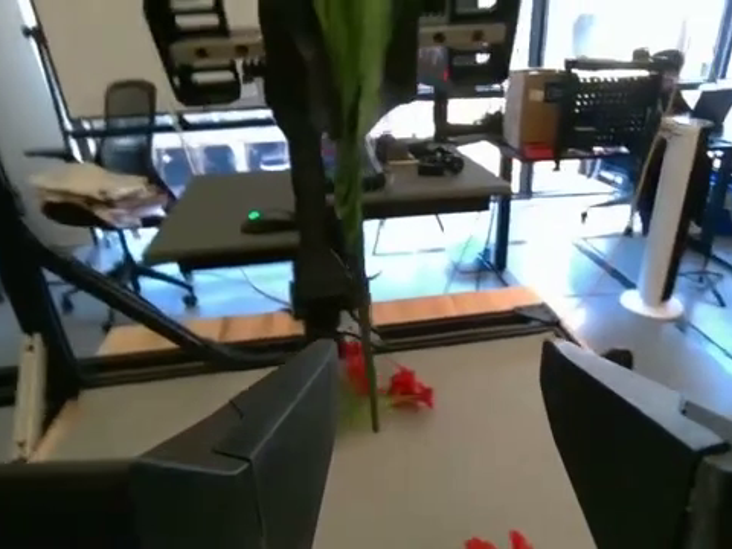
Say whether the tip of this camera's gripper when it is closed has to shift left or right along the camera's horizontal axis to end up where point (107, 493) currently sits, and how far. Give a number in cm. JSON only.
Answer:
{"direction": "left", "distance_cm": 3.8}

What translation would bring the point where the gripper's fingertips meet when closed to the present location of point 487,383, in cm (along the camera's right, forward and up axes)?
(15.3, 58.1, -13.6)

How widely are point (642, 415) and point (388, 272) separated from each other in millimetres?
3017

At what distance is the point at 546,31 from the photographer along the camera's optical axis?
3.512 metres

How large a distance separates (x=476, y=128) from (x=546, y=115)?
1.468 ft

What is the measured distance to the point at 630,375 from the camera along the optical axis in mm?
83

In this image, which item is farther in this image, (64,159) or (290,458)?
(64,159)

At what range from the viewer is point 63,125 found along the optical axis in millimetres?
3000

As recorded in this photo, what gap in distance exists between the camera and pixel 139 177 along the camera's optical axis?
2593mm

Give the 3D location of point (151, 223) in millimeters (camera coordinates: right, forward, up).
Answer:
(-1049, 2521, 251)

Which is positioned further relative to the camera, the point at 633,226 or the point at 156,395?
the point at 633,226

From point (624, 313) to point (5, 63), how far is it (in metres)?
3.629

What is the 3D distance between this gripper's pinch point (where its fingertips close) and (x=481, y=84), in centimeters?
20.8

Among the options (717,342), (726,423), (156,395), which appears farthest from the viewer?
(717,342)

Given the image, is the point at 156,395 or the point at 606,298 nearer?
the point at 156,395

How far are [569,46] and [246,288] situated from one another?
290.1 centimetres

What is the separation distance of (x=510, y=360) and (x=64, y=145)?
3.140 metres

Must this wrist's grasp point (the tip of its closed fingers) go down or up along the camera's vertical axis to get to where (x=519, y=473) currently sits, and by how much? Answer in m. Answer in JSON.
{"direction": "down", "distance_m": 0.206}

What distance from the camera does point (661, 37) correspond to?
3625 mm

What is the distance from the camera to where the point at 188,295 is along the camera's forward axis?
277.3 centimetres

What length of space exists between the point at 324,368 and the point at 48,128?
3.555 m

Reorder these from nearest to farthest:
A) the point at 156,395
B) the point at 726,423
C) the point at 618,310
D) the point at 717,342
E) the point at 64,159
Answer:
the point at 726,423 → the point at 156,395 → the point at 717,342 → the point at 618,310 → the point at 64,159

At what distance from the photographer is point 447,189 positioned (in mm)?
1073

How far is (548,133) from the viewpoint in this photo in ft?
7.650

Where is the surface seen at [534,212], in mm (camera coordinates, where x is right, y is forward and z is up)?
(1285, 3684, 469)

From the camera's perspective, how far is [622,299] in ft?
8.523

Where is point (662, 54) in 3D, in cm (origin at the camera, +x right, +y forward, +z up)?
(144.3, 229.0, 107.3)
